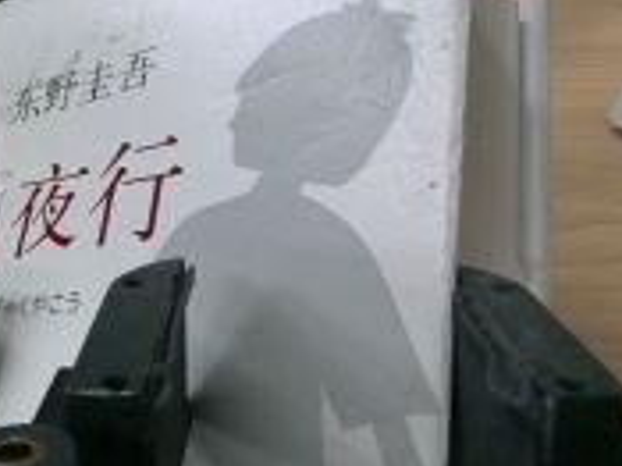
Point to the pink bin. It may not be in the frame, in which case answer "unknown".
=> unknown
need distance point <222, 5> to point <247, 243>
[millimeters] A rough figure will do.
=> 55
